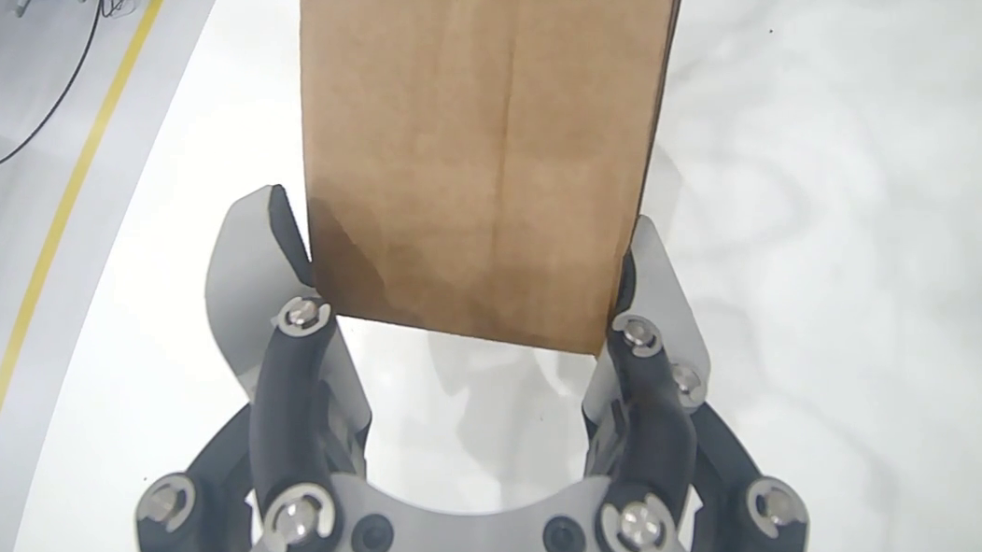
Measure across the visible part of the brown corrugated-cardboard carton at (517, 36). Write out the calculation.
True size ≈ 8.3 cm
Opposite edges: (301, 36), (670, 36)
Size in pixels = 670 - 301 = 369 px
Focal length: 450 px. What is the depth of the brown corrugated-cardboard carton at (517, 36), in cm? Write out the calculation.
Distance from the camera = focal length · true size / size in pixels = 450 · 8.3 / 369 = 10.1 cm
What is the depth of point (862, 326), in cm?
15.2
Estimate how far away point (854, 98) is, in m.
0.17
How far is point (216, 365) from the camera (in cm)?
23.8
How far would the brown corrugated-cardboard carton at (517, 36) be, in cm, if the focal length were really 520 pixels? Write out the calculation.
Distance from the camera = focal length · true size / size in pixels = 520 · 8.3 / 369 = 11.7 cm
